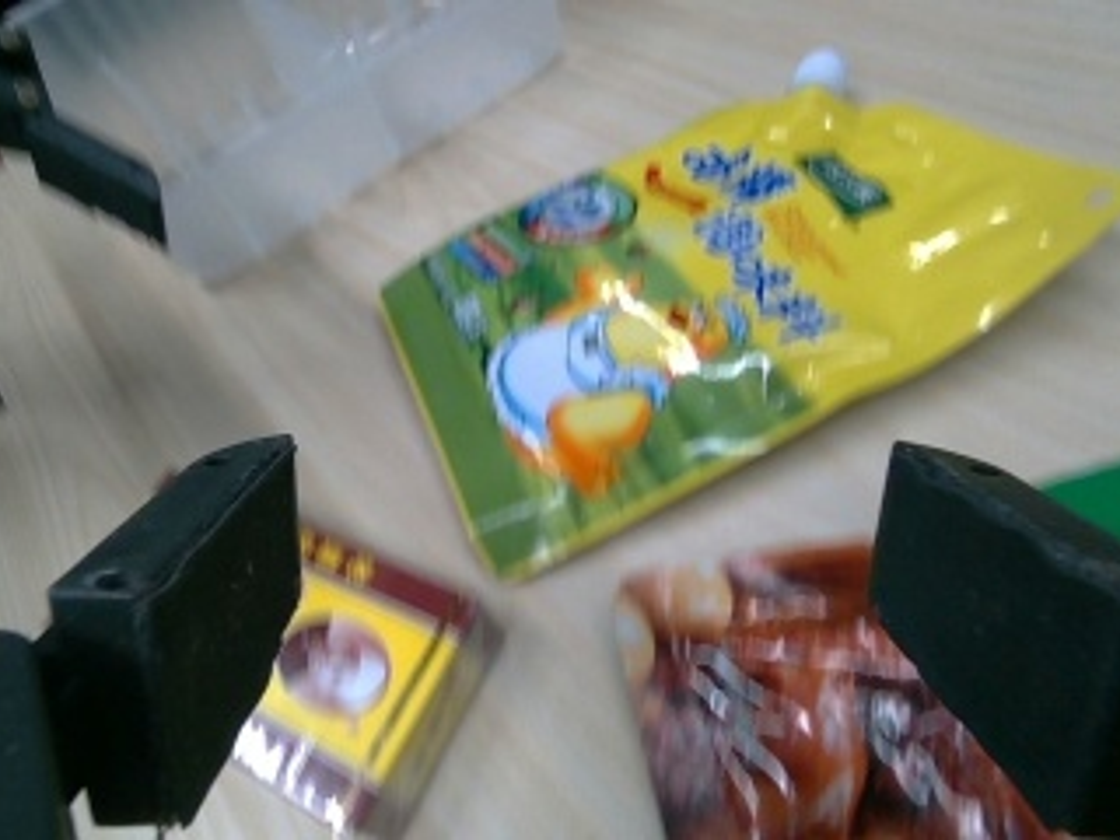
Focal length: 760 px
The distance separating the yellow spouted pouch @ (x=642, y=323) and the box @ (x=390, y=645) is roughly 11.7 centimeters.
The physical length of the yellow spouted pouch comes to roughly 20.3 centimeters.
By my estimate, the box @ (x=390, y=645) is 18.5 centimeters from the camera.
From where the picture was taken, the yellow spouted pouch is about 22.9 centimeters away.
